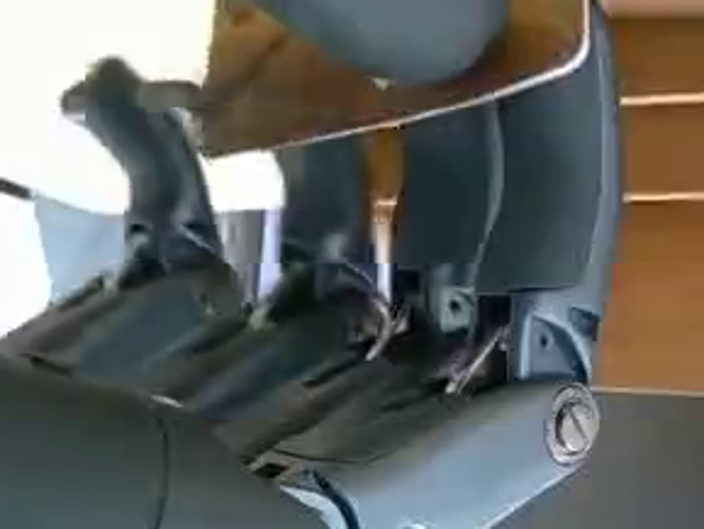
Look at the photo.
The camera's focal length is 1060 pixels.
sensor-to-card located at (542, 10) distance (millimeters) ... 124
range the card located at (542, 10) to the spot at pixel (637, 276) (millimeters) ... 133
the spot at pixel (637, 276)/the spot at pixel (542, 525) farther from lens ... spot at pixel (542, 525)
